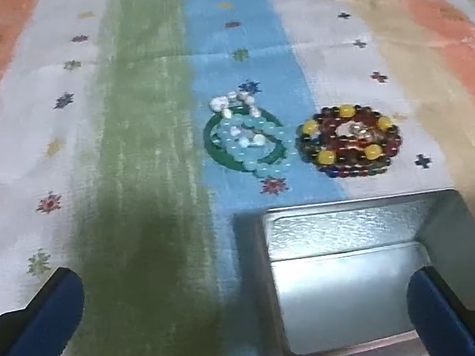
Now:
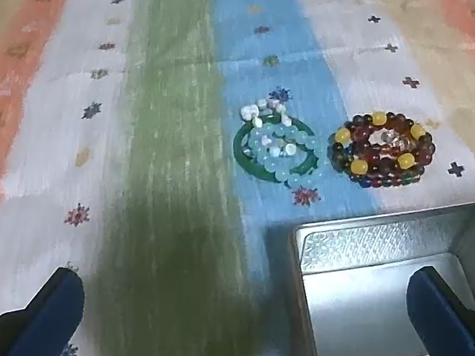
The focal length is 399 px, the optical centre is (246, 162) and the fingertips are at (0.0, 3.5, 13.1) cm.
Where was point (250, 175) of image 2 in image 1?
[220, 165]
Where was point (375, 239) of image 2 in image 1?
[342, 226]
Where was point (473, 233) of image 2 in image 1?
[439, 223]
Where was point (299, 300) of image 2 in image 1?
[268, 286]
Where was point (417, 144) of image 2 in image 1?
[384, 136]
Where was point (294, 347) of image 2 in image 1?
[264, 332]
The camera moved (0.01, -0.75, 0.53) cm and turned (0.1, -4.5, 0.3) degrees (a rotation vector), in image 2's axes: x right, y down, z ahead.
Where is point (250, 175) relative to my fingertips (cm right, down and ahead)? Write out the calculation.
In image 1: (220, 165)
Lens distortion: small
With the camera's turn undone = (220, 165) rotated by (-0.1, 4.5, -0.3) degrees = (251, 166)
Disparity in y = 166 - 175 = -9 px, too small to triangulate
Depth by eye ≈ 32.8 cm
Right of the camera = (x - centre x) × depth / focal length = (250 - 246) × 32.8 / 399 = 0.3 cm
Down from the camera = (y - centre y) × depth / focal length = (175 - 162) × 32.8 / 399 = 1.1 cm
From the fingertips = (right, down, depth) - fingertips = (0.3, 1.1, 32.8) - (0.0, 3.5, 13.1) = (0.3, -2.4, 19.7) cm
Between the fingers? no
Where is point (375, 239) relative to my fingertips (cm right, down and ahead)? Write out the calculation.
In image 1: (342, 226)
Lens distortion: too large to triangulate
Depth by eye ≈ 24.6 cm
Right of the camera ≈ 8.4 cm
Down from the camera ≈ 5.0 cm
From the fingertips = (right, down, depth) - fingertips = (8.4, 5.0, 24.6) - (0.0, 3.5, 13.1) = (8.4, 1.5, 11.5) cm
Between the fingers? no
